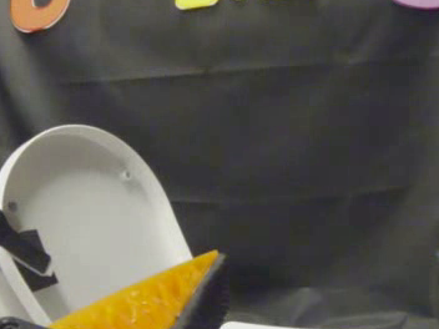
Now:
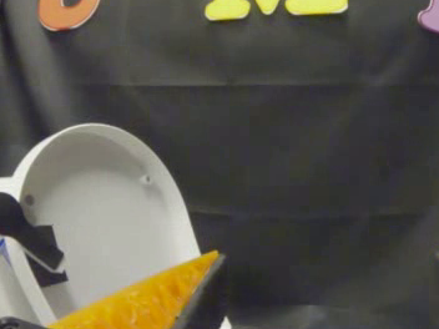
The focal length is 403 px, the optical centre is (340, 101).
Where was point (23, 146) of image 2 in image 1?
[5, 152]
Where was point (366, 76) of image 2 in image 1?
[340, 55]
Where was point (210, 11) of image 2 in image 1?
[180, 1]
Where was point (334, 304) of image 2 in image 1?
[328, 285]
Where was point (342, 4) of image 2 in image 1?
out of view
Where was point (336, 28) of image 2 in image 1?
[307, 8]
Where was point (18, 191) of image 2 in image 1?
[0, 199]
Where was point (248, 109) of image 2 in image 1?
[225, 95]
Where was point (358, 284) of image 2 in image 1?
[350, 264]
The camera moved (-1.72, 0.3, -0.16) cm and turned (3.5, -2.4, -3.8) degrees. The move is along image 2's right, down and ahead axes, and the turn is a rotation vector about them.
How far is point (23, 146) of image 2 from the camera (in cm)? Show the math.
Same point in image 1: (5, 152)
Lens distortion: too large to triangulate
Depth by eye ≈ 104.2 cm
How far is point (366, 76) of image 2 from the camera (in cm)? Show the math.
Same point in image 1: (340, 55)
Lens distortion: too large to triangulate
Depth by eye ≈ 104.8 cm
